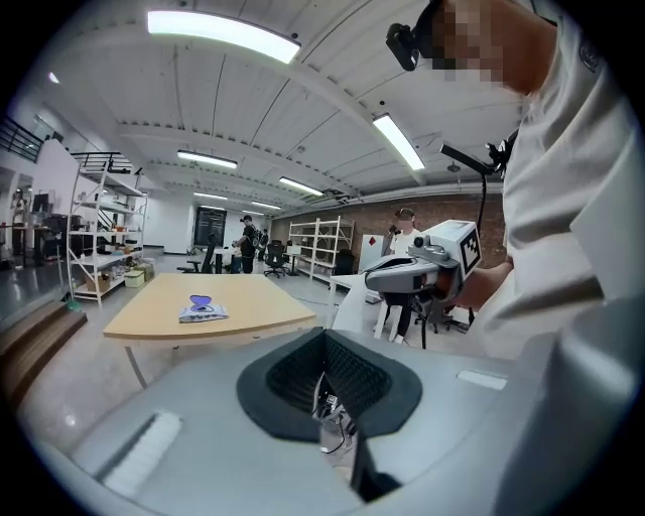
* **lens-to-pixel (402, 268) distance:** 0.19 meters
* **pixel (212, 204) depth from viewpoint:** 5.36 meters
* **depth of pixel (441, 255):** 0.18 meters
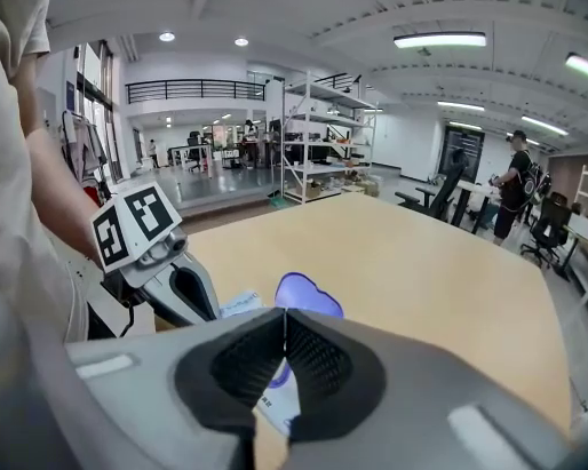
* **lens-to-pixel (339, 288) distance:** 0.36 meters
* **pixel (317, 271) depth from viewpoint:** 0.41 meters
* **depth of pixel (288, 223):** 0.61 meters
